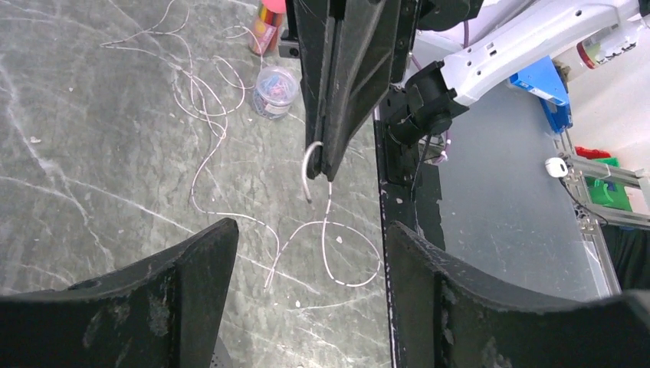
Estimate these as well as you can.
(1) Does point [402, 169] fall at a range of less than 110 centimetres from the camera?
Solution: yes
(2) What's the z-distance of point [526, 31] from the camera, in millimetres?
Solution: The depth is 380 millimetres.
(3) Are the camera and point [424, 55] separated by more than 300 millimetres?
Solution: yes
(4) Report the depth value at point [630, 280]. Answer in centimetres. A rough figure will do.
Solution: It's roughly 84 centimetres from the lens.
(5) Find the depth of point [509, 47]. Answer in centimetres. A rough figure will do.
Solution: 39 centimetres, roughly.
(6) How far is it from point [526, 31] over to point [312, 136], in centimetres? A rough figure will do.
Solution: The distance is about 37 centimetres.
